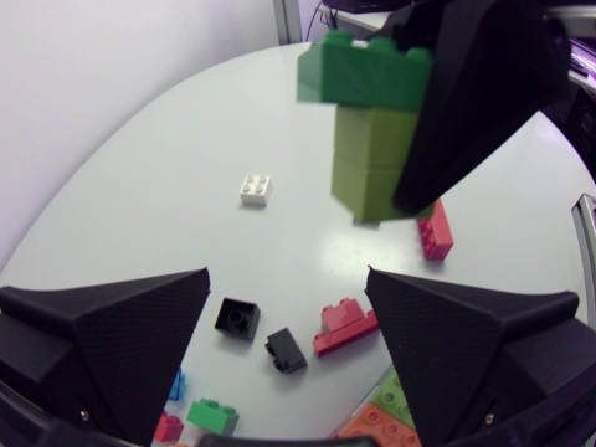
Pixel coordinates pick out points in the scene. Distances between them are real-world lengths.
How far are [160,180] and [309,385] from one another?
34.1cm

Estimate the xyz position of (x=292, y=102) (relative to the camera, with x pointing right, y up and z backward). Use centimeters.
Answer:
(-0.9, 21.7, -47.6)

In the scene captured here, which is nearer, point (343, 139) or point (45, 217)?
point (343, 139)

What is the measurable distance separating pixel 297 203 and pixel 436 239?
0.535 feet

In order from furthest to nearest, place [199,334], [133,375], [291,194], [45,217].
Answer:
[45,217] → [291,194] → [199,334] → [133,375]

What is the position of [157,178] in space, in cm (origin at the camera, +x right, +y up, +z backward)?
(-21.4, 6.6, -38.8)

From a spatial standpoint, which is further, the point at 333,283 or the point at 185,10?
the point at 185,10

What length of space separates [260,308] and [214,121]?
1.159 ft

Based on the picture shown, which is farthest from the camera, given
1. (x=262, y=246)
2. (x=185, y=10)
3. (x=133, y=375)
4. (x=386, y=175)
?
(x=185, y=10)

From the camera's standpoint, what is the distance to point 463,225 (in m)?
0.288

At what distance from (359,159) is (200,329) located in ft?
0.757

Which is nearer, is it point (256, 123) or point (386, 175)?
point (386, 175)

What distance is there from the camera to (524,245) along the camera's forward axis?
0.259 metres

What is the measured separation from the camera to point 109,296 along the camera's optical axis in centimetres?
5.8

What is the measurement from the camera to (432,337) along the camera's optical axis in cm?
6.5

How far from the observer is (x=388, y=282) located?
0.326ft

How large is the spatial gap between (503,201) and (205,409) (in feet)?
1.312

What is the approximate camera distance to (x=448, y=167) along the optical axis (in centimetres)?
8.4

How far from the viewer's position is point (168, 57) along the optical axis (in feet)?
1.917

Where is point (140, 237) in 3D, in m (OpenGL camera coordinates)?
(-0.200, -0.021, -0.322)

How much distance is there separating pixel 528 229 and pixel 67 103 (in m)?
0.801

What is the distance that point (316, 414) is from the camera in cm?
19.5

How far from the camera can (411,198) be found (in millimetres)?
87
